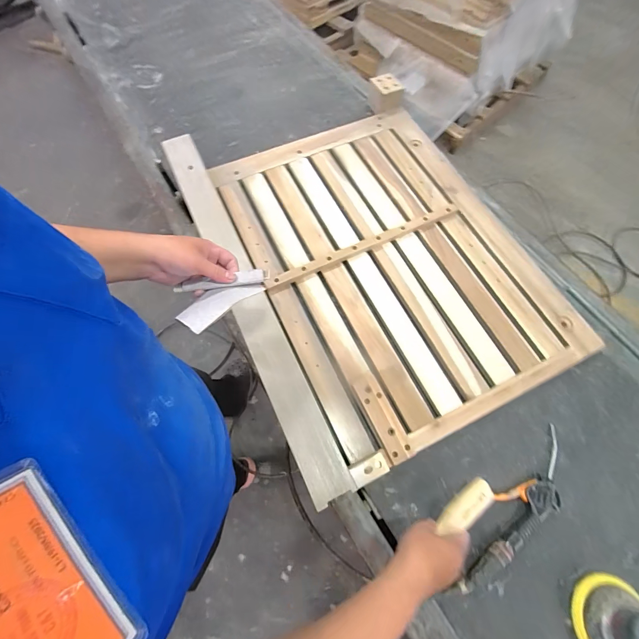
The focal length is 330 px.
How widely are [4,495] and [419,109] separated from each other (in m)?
2.08

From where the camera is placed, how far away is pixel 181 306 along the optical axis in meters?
1.34

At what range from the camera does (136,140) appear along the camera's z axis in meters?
0.88

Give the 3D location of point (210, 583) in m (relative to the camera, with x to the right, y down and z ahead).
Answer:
(-0.353, 0.853, 1.070)

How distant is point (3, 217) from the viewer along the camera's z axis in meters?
0.18

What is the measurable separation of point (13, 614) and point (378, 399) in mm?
504

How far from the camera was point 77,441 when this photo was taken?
0.584 feet

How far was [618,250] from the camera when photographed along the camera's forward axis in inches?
64.48

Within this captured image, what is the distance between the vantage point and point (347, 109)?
0.92m

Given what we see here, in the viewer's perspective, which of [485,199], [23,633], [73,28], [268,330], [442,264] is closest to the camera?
[23,633]

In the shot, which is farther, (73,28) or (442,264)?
(73,28)

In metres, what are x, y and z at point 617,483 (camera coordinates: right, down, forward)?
(0.516, 0.284, 0.572)

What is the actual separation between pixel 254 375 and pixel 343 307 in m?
0.71

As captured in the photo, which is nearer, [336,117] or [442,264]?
[442,264]

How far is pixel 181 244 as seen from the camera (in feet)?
1.40

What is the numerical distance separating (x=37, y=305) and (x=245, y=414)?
1143 millimetres

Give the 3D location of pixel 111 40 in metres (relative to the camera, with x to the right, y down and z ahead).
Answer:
(-0.660, -0.884, 1.047)

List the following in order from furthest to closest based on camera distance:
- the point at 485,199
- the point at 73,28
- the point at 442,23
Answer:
the point at 442,23 > the point at 73,28 > the point at 485,199

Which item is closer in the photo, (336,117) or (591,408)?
(591,408)

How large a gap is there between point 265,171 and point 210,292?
47.4 cm

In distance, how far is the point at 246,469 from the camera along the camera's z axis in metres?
1.09

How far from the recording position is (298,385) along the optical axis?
0.56 meters

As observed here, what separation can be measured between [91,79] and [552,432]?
59.63 inches
